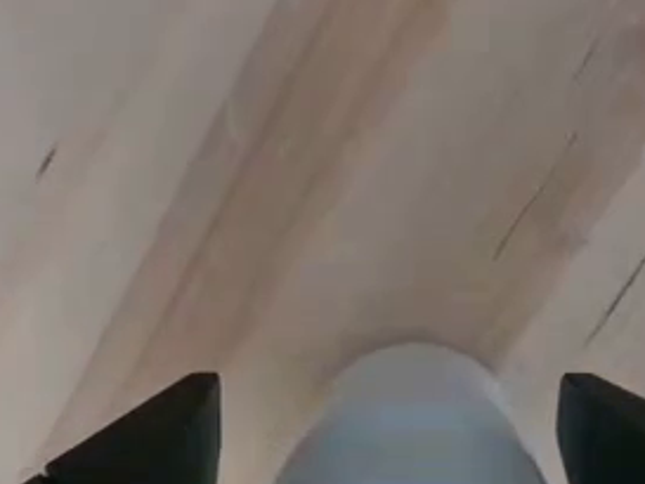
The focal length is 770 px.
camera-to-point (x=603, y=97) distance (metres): 0.140
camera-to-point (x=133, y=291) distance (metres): 0.153
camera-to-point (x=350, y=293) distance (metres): 0.147
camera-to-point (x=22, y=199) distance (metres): 0.156
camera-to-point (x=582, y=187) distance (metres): 0.141
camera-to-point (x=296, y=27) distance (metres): 0.147
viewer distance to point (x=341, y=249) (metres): 0.147
